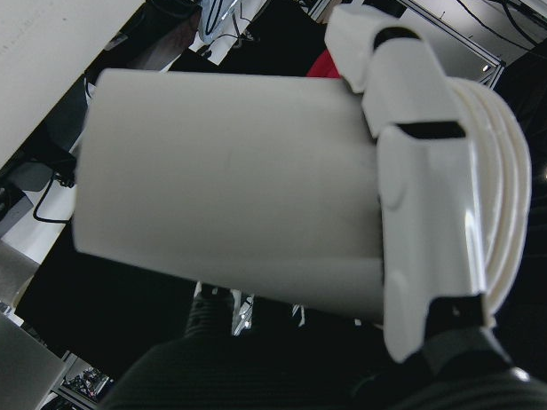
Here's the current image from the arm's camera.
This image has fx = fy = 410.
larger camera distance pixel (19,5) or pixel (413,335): pixel (19,5)
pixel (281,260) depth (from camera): 10.4 centimetres
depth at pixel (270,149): 10.2 centimetres
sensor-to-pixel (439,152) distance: 7.4 centimetres
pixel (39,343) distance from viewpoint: 72.2 centimetres
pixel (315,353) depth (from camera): 9.5 centimetres
